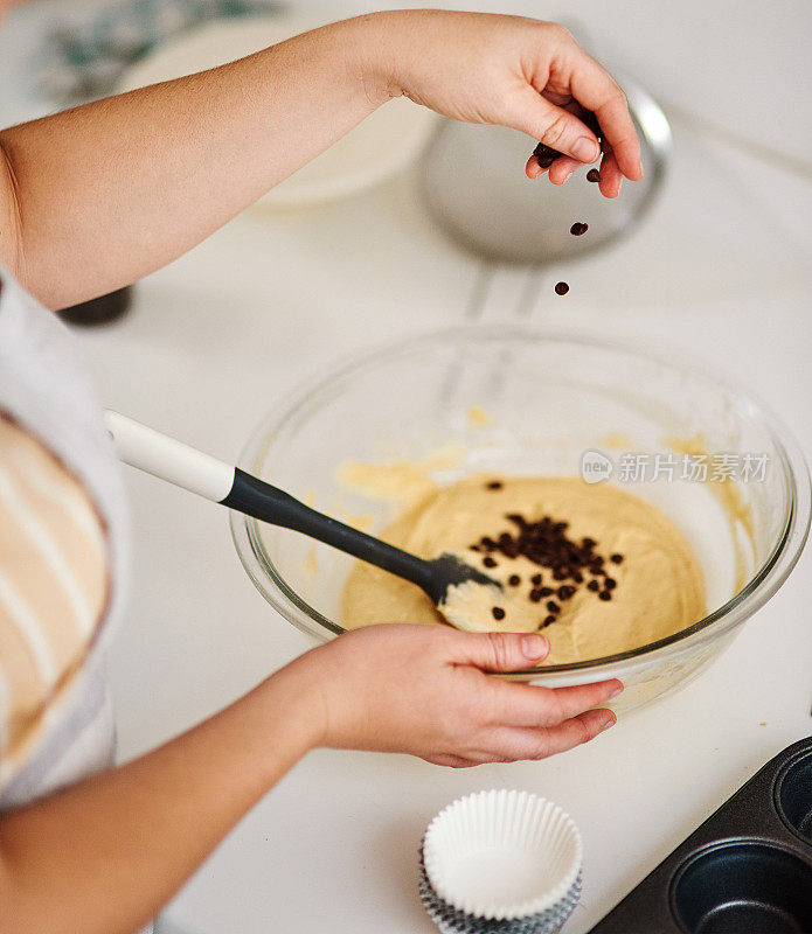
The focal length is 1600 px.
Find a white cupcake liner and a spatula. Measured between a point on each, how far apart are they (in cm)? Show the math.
White cupcake liner: at (502, 855), depth ≈ 75.2 cm
Spatula: at (277, 508), depth ≈ 82.8 cm
Gap in the image plane ≈ 19.6 cm
Depth gap = 82.8 - 75.2 = 7.6 cm
Distance = sqrt(gap in the image plane^2 + depth gap^2) = sqrt(19.6^2 + 7.6^2) = 21.0 cm
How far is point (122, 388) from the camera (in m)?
1.062
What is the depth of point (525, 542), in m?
0.946
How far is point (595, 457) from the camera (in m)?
1.006
